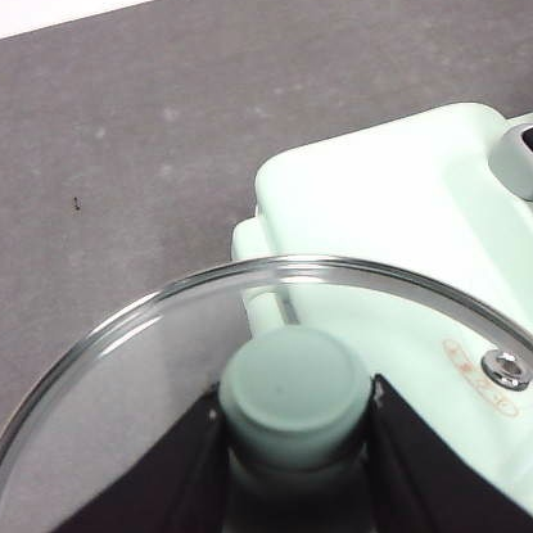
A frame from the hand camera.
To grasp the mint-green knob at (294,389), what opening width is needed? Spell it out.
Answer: Three centimetres.
